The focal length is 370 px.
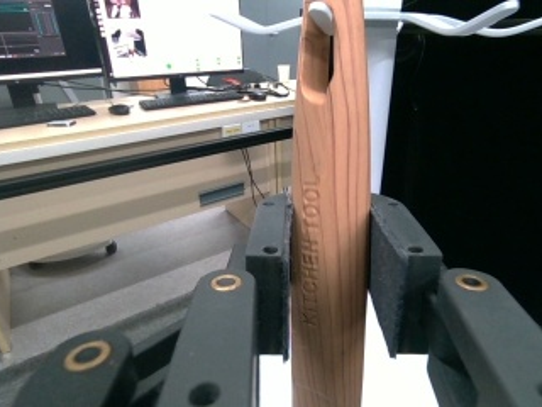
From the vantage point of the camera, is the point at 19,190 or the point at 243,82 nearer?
the point at 19,190

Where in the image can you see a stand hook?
(317, 16)

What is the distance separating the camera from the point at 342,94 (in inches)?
3.29

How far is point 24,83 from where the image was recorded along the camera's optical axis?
5.070 feet

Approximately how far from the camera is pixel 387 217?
0.088 metres

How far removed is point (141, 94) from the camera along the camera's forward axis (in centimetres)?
191.8

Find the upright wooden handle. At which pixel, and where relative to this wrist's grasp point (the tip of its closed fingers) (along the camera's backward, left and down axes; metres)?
(331,170), offset (0.026, 0.001, -0.015)

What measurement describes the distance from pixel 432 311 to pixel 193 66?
1.928 metres

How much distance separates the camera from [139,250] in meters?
2.085

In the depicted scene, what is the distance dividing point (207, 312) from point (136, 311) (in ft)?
5.691

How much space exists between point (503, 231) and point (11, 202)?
1.656 m

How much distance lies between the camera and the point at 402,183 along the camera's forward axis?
150.2 cm

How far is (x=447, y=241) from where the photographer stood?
4.503ft

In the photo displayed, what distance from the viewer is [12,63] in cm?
148.9

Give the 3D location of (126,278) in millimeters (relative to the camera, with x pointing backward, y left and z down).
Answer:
(-1847, 711, 372)

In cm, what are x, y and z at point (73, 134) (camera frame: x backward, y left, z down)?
(-129.1, 67.5, -23.5)

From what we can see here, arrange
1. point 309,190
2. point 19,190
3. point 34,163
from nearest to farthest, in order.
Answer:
point 309,190, point 19,190, point 34,163

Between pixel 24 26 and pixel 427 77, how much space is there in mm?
1542

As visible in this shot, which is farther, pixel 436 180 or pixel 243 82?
pixel 243 82
